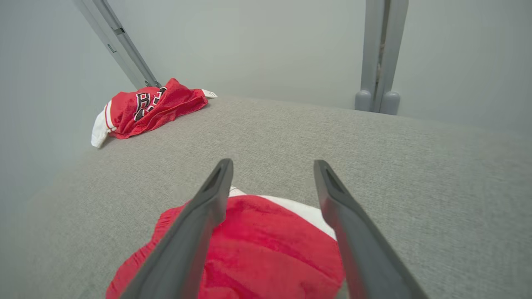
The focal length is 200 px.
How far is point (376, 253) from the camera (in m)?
0.060
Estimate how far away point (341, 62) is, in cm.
53.9
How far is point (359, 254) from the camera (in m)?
0.062
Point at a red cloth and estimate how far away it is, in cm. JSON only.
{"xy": [274, 260], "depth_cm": 13.8}
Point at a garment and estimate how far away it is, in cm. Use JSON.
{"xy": [137, 111], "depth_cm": 41.7}
